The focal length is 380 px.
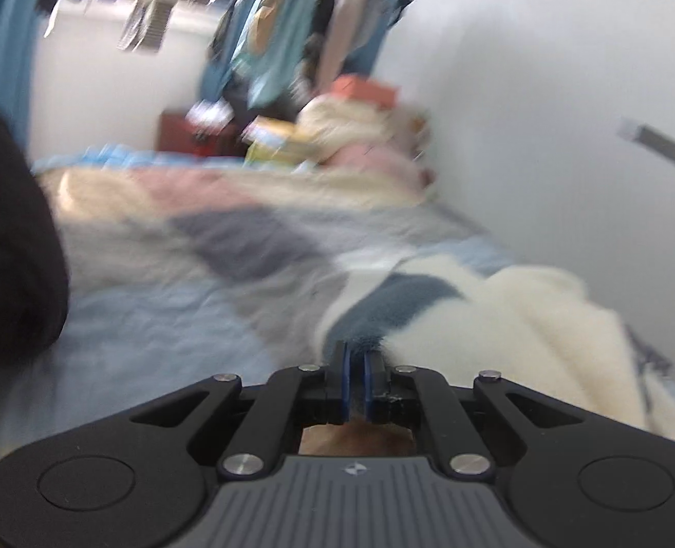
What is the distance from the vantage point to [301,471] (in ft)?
0.198

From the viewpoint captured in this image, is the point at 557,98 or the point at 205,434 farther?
the point at 557,98

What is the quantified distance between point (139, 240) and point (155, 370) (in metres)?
0.231

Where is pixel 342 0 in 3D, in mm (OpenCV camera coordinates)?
(4, -1175, 1352)

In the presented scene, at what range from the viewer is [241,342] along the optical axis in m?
0.391

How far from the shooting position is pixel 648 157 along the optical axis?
1.255 metres

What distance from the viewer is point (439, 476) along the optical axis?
0.190 feet

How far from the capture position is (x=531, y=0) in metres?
1.515

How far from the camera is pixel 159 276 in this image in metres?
0.428

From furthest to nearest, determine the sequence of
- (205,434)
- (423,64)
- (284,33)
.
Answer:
(423,64) > (284,33) > (205,434)

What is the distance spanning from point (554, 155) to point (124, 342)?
1918 millimetres

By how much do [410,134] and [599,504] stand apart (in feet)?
7.049

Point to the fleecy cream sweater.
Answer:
(528, 329)

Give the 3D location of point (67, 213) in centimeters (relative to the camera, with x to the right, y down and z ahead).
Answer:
(-39.9, -8.4, 45.6)

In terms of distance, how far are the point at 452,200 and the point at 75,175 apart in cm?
191.8

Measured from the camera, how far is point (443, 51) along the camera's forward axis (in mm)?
2028

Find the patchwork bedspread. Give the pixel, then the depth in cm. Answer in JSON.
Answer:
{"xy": [164, 298], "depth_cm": 39.9}

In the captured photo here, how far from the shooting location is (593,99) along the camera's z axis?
1.404 meters

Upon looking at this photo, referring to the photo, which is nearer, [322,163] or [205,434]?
[205,434]
